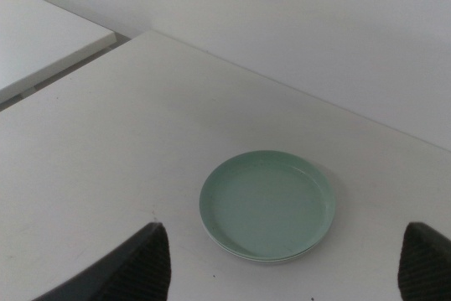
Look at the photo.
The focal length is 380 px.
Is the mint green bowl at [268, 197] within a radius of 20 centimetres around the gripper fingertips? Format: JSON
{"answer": false}

